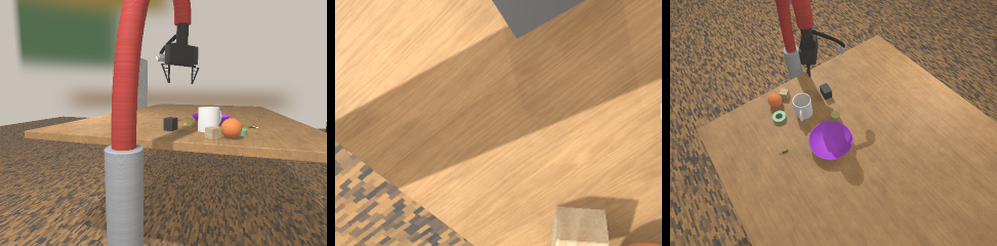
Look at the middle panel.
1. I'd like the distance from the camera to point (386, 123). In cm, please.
33.4 cm
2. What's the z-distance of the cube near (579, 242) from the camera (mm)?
330 mm
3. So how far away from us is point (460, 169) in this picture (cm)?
35.0 cm
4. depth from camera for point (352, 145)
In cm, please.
34.7 cm
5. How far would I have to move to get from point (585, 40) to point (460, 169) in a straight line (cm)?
12.7 cm
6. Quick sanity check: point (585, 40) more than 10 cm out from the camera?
yes
